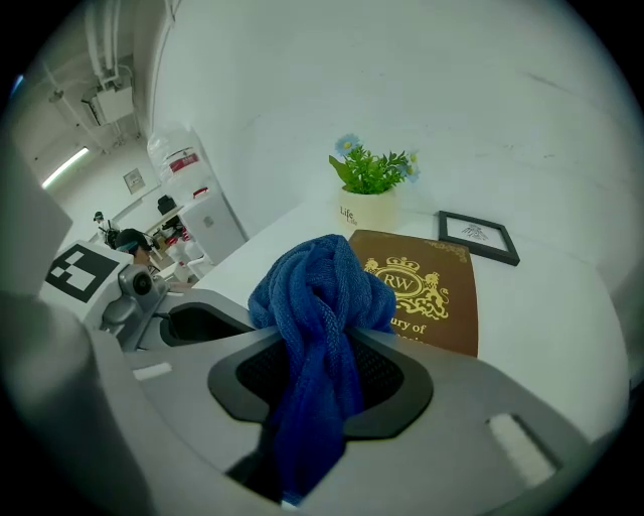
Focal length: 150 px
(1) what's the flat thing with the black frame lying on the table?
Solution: a small framed picture
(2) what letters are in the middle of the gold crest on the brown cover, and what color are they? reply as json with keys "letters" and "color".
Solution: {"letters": "RW", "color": "gold"}
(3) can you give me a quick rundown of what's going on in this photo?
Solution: a gripper is holding up a bunched blue cloth in front of a white table against a white wall. on the table there's a potted plant, a brown book and a small black-framed picture. off to the left you can see more of the room, with a big water bottle on a dispenser and a lit ceiling light.
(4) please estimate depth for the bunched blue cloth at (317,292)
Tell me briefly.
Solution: 9.1 cm or so.
